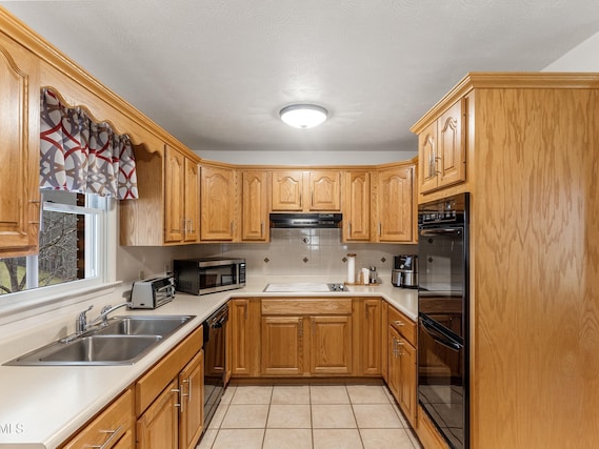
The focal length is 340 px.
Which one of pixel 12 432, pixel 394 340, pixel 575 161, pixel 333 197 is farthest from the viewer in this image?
pixel 333 197

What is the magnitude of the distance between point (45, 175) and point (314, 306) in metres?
2.27

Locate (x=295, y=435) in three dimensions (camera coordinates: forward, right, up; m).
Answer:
(2.42, -0.03, -1.50)

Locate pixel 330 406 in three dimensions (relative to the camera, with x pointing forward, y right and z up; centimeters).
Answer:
(282, 25, -151)

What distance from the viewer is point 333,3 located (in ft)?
4.60

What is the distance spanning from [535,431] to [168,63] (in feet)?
8.56

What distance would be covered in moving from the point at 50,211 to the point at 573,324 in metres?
2.82

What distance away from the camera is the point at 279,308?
318cm

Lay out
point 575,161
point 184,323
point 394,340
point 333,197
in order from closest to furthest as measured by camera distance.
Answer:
point 575,161 < point 184,323 < point 394,340 < point 333,197

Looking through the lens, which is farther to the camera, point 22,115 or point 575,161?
point 575,161

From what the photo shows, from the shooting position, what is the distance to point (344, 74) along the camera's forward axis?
2.00m

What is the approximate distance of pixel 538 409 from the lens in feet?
5.08

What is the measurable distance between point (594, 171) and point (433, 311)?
3.39 ft

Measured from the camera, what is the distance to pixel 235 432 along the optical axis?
246 centimetres

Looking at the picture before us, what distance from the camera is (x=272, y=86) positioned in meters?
2.18

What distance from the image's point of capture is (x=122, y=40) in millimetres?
1686

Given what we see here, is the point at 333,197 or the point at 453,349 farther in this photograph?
the point at 333,197

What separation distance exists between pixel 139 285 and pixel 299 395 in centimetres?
165

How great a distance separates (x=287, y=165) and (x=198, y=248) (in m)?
1.40

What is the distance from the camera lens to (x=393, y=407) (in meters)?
2.79

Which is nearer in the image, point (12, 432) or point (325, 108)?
point (12, 432)

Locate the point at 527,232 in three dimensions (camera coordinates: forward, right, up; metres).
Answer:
(1.55, 1.05, -0.04)

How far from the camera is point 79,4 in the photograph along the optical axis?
4.72ft
